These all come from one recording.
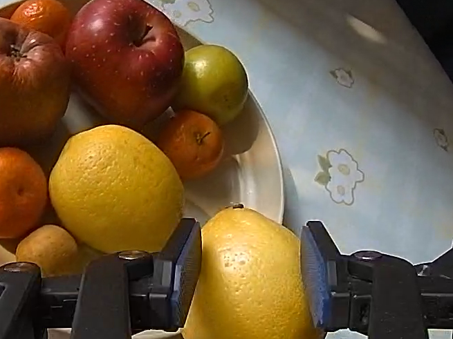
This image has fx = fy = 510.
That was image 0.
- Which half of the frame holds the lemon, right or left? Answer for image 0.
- left
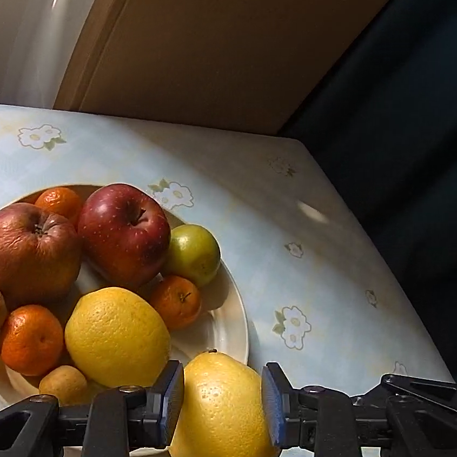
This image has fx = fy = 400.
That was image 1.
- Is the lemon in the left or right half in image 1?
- left
